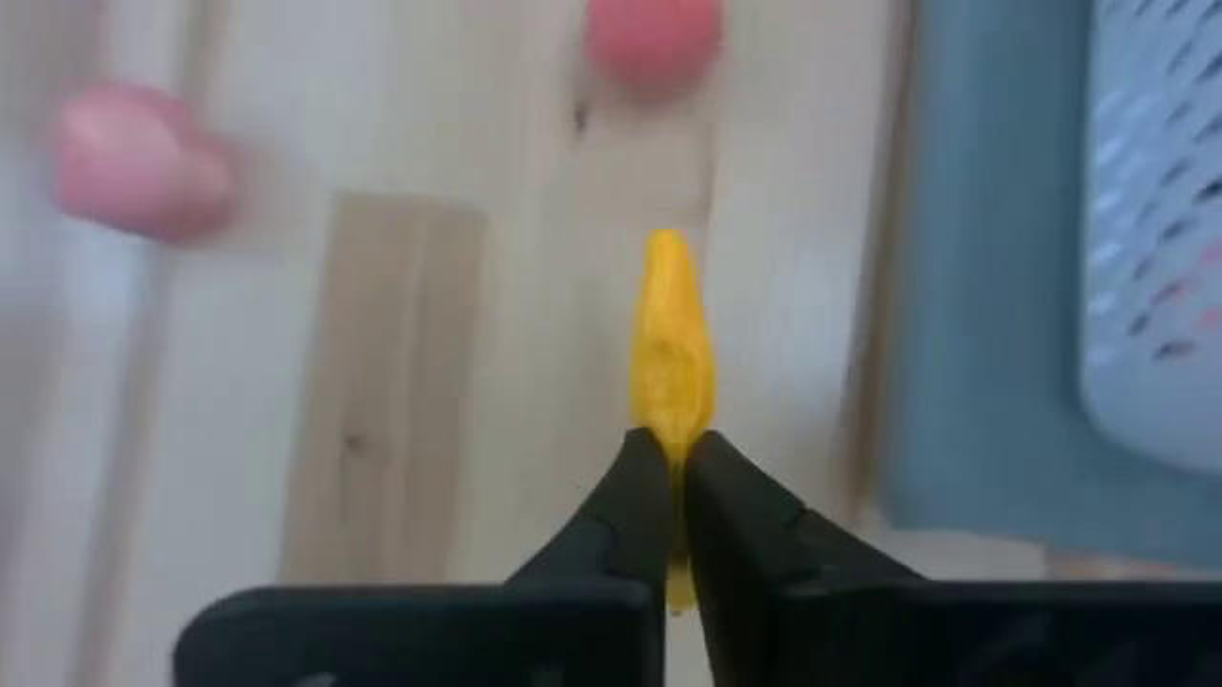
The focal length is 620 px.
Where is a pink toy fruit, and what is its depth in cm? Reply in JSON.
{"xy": [142, 163], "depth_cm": 12.4}
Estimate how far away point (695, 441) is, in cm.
10.1
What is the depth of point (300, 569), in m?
0.142
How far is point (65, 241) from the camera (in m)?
0.145
